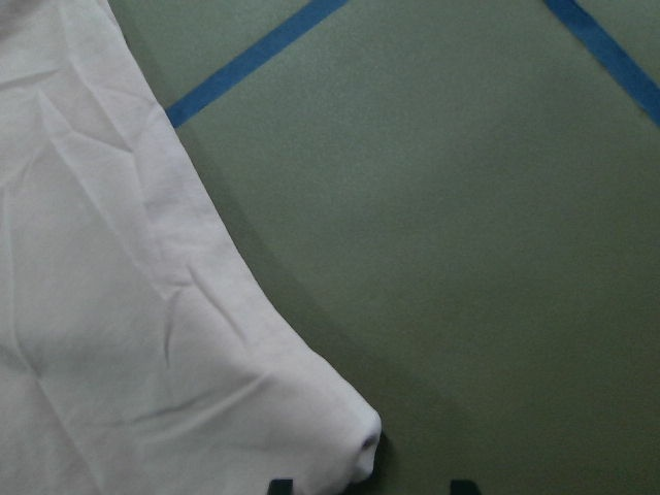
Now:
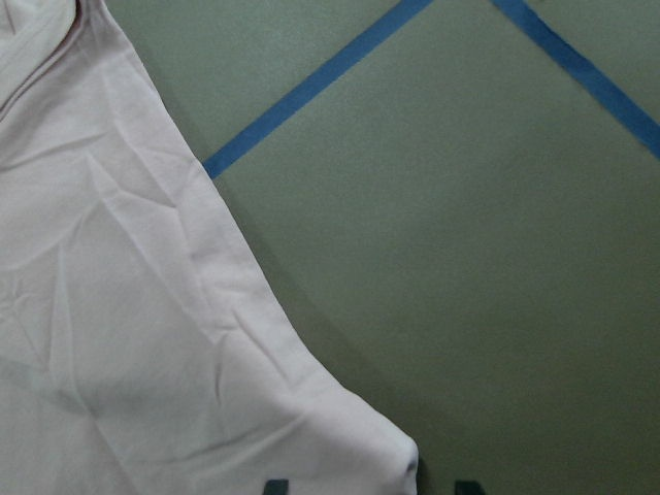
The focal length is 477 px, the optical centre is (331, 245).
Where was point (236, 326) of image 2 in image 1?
[191, 282]
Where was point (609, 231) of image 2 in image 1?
[601, 201]
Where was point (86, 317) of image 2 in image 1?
[29, 267]
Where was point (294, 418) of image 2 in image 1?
[248, 383]
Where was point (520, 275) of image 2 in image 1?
[502, 244]
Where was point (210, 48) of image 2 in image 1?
out of view
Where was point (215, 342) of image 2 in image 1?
[166, 299]
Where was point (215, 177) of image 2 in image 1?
[180, 124]
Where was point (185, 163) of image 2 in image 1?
[144, 105]
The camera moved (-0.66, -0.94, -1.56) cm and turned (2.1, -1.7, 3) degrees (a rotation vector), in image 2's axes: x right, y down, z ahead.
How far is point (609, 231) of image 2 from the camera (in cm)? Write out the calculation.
In image 1: (601, 201)
Lens distortion: small
With the camera's turn undone = (601, 201) rotated by (-2.1, 1.7, -3) degrees = (617, 203)
Disparity in y = 203 - 231 = -28 px
Pixels from centre = 203 - 245 = -42 px
Depth = (focal length * move down - pixels from centre * move ahead) / disparity = (477 * (-0.94) - (-42) * (-1.56)) / (-28) = (-448.38 - 65.52) / (-28) = -513.9 / (-28) = 18.4 cm
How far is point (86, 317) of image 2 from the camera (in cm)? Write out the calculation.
In image 1: (29, 267)
Lens distortion: small
With the camera's turn undone = (29, 267) rotated by (-2.1, 1.7, -3) degrees = (50, 299)
Disparity in x = 50 - 86 = -36 px
Pixels from centre = 50 - 331 = -281 px
Depth = (focal length * move right - pixels from centre * move ahead) / disparity = (477 * (-0.66) - (-281) * (-1.56)) / (-36) = (-314.82 - 438.36) / (-36) = -753.18 / (-36) = 20.9 cm
